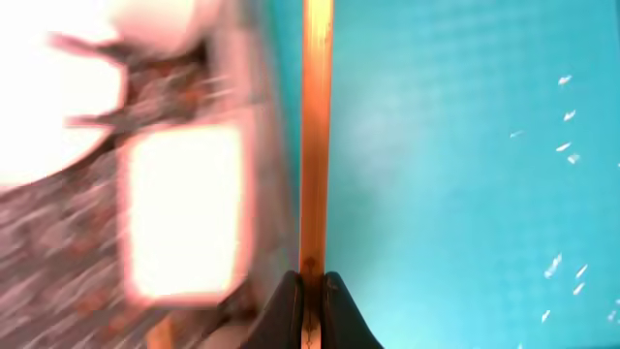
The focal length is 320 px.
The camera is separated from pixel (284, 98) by 27.2 cm.
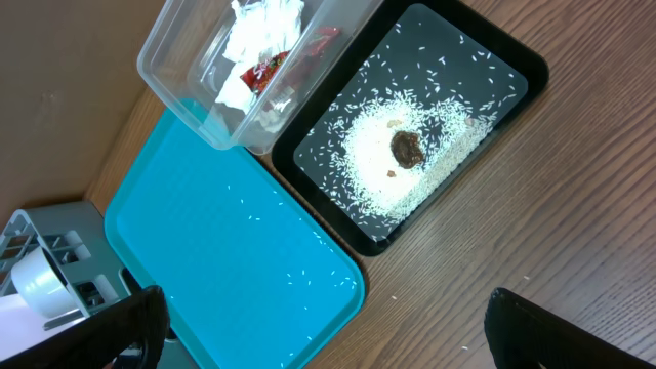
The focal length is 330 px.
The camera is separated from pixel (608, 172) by 32.5 cm.
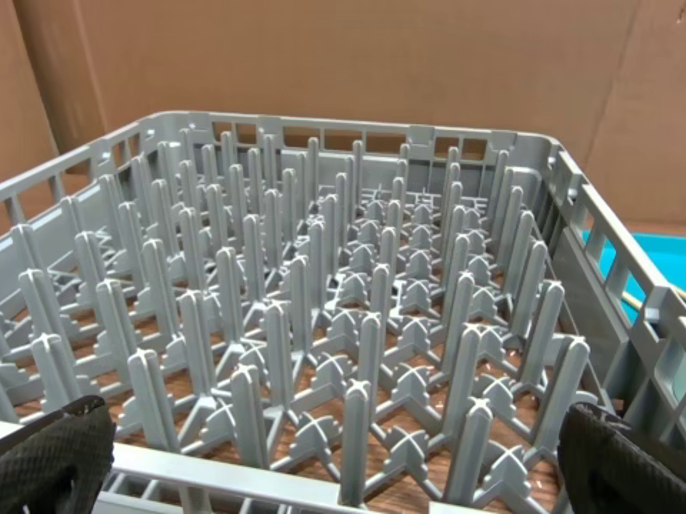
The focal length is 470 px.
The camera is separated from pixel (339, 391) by 29.5 cm.
